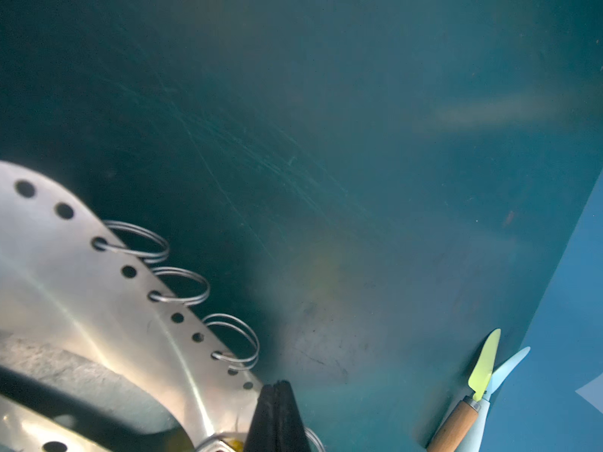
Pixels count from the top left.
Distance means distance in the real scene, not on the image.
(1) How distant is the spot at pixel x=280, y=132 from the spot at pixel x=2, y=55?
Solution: 87mm.
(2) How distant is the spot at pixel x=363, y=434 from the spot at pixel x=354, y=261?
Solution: 171mm.
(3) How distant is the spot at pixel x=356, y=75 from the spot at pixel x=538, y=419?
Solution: 619mm.
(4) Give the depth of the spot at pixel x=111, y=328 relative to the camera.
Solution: 81mm.
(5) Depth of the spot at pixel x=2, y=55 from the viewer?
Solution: 62mm.
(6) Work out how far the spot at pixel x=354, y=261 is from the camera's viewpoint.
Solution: 164mm.
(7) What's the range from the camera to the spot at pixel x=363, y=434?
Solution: 228mm.
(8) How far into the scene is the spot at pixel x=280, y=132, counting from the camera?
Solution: 115mm.
